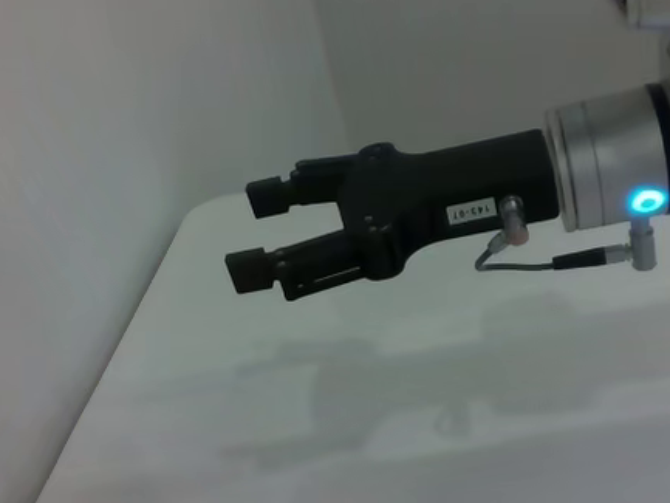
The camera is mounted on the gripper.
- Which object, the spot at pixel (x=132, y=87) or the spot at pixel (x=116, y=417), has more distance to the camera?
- The spot at pixel (x=132, y=87).
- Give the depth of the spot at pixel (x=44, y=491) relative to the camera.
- 52.0 cm.
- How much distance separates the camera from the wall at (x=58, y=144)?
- 59.5 cm.
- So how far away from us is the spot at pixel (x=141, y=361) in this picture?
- 60.3 cm.
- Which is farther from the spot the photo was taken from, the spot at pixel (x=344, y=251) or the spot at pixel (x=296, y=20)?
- The spot at pixel (x=296, y=20).
